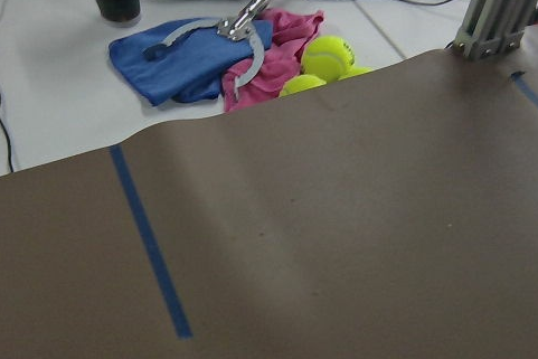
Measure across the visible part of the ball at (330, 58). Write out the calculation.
Physical size ≈ 6.1 cm
Edge pixels: (306, 49), (351, 66)
Apparent size = √((351 - 306)² + (66 - 49)²) = 48 px
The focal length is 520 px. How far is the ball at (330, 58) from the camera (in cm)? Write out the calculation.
Depth = focal length · physical size / apparent size = 520 · 6.1 / 48 = 66.1 cm
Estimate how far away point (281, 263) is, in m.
0.406
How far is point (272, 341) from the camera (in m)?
0.370
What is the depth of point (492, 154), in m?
0.479
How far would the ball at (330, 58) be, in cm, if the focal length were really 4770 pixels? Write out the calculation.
Depth = focal length · physical size / apparent size = 4770 · 6.1 / 48 = 606.2 cm
